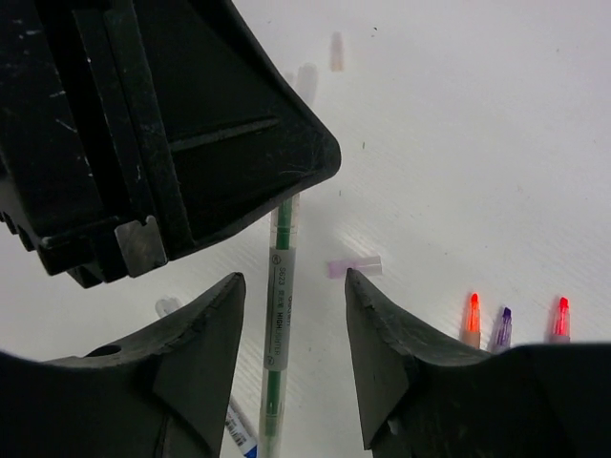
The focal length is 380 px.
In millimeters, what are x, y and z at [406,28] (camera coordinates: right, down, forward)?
(83, -172, 315)

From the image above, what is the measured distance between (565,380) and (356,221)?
25.7 cm

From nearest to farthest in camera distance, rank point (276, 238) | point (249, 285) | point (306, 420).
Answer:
point (276, 238) → point (306, 420) → point (249, 285)

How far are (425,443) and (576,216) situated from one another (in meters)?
0.270

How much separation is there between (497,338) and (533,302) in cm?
3.5

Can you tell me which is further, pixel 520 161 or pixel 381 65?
pixel 381 65

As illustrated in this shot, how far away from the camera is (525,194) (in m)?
0.273

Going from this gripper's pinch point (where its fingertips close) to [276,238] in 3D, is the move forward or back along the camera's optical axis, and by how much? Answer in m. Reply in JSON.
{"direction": "forward", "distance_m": 0.045}

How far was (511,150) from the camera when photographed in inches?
11.08

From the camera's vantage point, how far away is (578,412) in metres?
0.031

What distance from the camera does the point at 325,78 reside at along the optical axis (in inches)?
12.48

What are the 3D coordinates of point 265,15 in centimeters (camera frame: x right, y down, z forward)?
(-3.7, -19.6, 33.9)

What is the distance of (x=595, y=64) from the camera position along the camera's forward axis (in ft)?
0.934

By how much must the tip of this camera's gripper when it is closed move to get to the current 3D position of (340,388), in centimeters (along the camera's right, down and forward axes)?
(2.9, 9.2, 11.7)

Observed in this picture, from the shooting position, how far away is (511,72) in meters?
0.293

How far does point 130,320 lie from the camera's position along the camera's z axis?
0.981 ft

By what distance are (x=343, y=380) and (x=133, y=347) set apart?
0.215 m

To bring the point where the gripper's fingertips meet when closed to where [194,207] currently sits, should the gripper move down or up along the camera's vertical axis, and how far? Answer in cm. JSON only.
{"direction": "up", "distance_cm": 2.5}

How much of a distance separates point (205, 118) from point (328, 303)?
20.8 cm

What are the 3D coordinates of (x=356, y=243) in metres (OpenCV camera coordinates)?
(0.037, 0.009, 0.285)

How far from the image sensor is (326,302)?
0.917 ft

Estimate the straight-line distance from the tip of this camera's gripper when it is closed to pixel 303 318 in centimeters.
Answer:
13.8

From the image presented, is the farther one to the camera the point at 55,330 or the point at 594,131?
the point at 55,330

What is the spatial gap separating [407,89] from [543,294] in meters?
0.185

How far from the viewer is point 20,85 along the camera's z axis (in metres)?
0.052

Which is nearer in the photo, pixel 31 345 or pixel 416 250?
pixel 416 250

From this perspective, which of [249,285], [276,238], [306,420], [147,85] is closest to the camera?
[147,85]
